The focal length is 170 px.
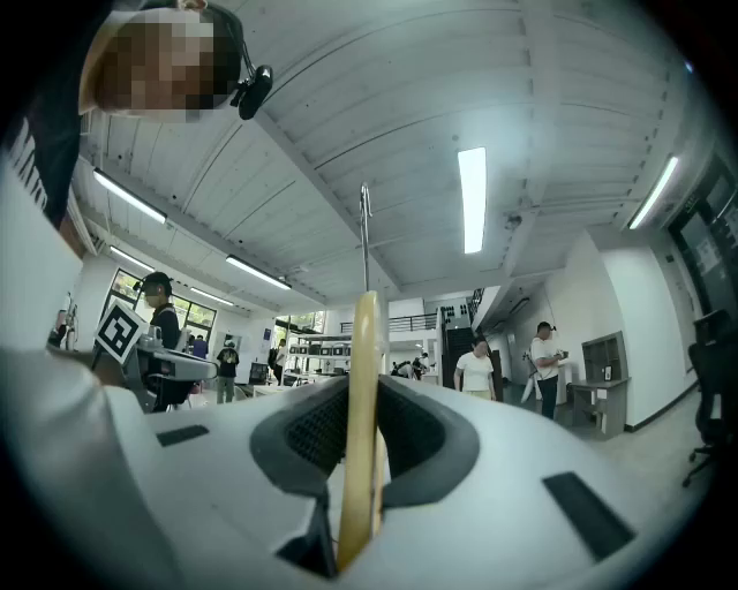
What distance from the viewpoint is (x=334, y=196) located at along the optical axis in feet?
5.234

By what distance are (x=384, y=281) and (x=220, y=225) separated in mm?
2841

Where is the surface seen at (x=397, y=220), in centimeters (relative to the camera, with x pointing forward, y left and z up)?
(190.3, -32.4, 82.7)

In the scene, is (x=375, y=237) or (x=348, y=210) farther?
(x=375, y=237)

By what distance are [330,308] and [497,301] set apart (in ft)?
12.739

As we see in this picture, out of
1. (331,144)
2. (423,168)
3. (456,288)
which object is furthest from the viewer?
(456,288)

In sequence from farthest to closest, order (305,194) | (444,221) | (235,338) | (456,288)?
1. (235,338)
2. (456,288)
3. (444,221)
4. (305,194)

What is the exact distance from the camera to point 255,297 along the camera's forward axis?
13.892 ft

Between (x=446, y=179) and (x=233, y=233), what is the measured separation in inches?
107.72

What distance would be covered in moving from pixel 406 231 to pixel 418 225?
16.6 cm

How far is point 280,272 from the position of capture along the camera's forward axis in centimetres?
307.7

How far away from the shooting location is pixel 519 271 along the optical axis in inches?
96.83

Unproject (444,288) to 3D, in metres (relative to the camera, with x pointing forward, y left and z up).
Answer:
(3.041, -1.384, 0.070)

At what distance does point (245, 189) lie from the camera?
1.439m

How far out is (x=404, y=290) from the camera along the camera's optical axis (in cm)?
336.9

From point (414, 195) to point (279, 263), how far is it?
7.888ft

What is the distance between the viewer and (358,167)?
1.327 meters

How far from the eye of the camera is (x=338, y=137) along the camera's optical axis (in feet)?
3.538

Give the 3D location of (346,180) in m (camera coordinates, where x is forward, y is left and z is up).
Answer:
(1.447, 0.209, 1.043)

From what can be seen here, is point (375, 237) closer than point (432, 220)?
No

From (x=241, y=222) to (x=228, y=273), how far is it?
1.813m

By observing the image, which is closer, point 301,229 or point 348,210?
point 348,210

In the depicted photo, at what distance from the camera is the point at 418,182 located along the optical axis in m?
1.439
